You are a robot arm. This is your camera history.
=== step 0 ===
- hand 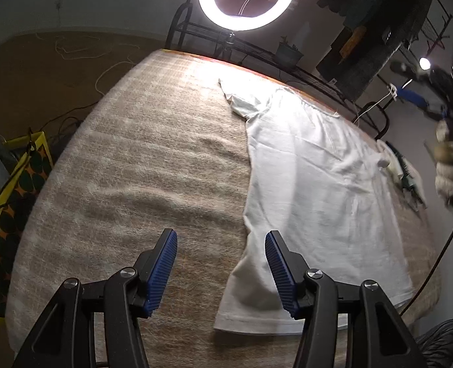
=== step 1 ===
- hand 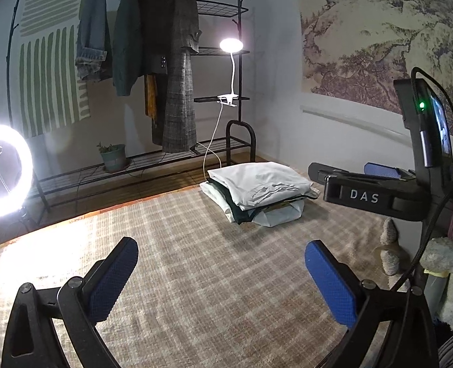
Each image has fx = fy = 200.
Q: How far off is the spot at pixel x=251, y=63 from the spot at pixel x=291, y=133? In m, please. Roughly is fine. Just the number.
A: 0.72
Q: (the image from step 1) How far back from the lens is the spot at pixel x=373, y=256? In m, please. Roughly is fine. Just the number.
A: 0.34
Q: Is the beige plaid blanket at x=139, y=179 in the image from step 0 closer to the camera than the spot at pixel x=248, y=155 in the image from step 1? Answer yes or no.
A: yes
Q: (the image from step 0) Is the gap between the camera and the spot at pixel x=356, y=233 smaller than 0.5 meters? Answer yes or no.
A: yes
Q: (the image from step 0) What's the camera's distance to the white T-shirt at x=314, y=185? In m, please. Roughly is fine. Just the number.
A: 0.29
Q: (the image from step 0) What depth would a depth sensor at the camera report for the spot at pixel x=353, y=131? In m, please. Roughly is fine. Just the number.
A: 0.53
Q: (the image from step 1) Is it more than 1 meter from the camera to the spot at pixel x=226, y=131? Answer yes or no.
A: yes
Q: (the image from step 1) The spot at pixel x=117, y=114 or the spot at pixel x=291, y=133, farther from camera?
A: spot at pixel x=291, y=133
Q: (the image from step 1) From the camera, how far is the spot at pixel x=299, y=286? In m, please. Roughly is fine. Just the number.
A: 0.30
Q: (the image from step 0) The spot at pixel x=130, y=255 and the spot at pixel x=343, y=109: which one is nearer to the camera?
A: spot at pixel x=130, y=255
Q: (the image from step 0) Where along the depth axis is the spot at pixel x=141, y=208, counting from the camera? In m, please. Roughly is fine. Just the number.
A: 0.19
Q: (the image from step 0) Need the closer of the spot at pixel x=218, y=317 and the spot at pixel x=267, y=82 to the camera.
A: spot at pixel x=218, y=317
